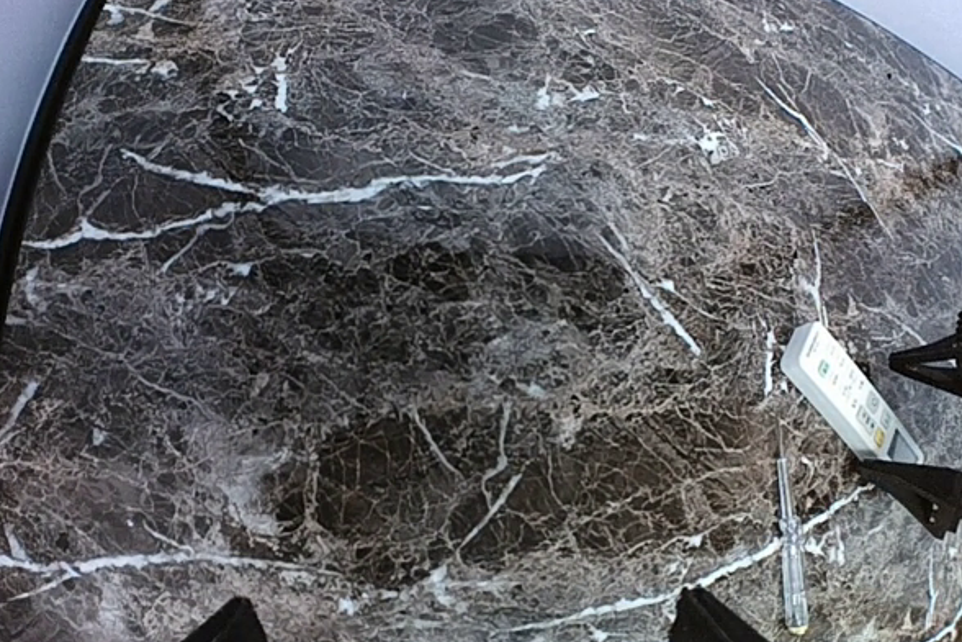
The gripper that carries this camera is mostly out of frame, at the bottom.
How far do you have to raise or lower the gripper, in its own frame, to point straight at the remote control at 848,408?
Down by 70 mm
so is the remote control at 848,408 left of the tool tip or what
No
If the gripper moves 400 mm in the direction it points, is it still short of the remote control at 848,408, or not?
No
